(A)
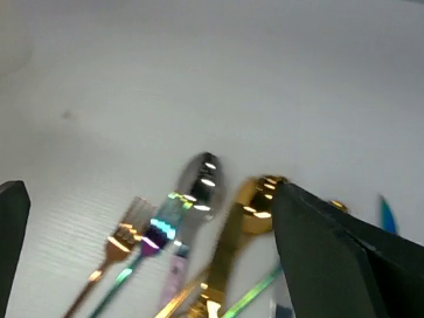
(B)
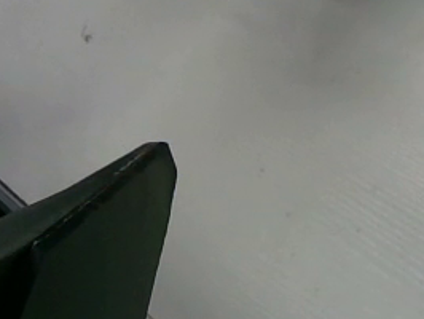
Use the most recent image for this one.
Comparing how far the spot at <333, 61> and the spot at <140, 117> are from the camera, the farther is the spot at <140, 117>.
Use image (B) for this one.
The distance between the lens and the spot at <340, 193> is 38.3 cm.
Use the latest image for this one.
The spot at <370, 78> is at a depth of 38.4 cm.
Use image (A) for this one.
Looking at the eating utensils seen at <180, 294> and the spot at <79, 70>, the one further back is the spot at <79, 70>.
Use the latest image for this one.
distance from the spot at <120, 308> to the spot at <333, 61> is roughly 30.8 cm
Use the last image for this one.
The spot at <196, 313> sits 42.8 cm from the camera.
